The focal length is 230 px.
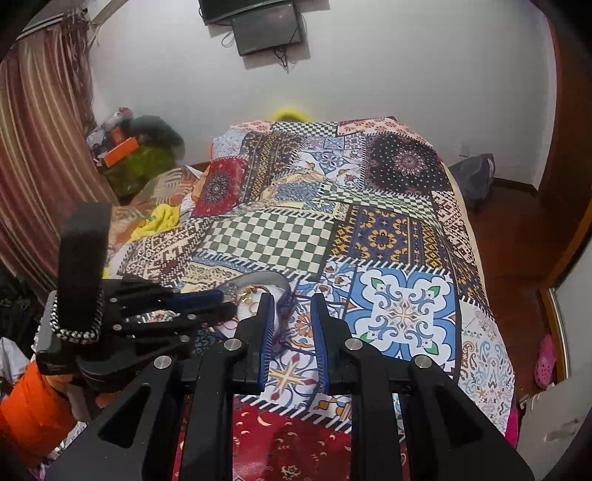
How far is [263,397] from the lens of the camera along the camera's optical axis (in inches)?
6.79

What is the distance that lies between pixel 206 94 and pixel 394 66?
1239mm

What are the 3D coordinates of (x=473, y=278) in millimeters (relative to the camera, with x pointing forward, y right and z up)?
(264, 285, -52)

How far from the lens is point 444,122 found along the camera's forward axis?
3.471ft

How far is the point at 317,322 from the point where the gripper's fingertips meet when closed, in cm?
3.5

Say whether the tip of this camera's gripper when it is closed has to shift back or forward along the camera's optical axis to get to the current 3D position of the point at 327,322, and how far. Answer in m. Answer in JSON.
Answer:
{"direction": "back", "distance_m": 0.037}

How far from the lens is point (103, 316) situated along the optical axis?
12.1cm

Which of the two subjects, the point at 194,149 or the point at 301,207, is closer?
the point at 301,207

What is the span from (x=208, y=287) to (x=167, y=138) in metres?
1.668

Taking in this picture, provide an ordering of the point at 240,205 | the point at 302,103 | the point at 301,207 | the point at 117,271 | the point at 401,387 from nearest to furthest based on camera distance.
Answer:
the point at 401,387, the point at 301,207, the point at 117,271, the point at 240,205, the point at 302,103

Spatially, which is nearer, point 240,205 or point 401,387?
point 401,387

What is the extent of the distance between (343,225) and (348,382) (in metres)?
0.290

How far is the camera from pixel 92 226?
3.02 inches

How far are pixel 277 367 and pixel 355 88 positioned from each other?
4.730 feet

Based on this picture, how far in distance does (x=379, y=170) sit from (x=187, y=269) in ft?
1.751

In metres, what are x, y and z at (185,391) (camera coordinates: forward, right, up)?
(0.061, -0.035, -0.050)

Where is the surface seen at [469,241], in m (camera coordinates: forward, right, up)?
(0.352, 0.361, 0.007)

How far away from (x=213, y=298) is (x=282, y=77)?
142.0 cm

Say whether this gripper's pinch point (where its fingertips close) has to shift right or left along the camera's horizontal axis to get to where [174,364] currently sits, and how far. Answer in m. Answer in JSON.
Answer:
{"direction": "left", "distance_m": 0.040}

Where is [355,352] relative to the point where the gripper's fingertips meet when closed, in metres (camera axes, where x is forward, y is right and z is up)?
(-0.057, 0.023, -0.002)

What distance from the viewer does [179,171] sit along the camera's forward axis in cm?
105.6

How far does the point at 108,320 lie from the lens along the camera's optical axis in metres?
0.121

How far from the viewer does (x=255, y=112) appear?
133.9 cm

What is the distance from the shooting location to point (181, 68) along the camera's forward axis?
1117 millimetres

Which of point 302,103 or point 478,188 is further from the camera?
point 302,103

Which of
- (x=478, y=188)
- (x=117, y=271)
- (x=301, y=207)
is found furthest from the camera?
(x=478, y=188)

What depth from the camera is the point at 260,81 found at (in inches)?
45.99
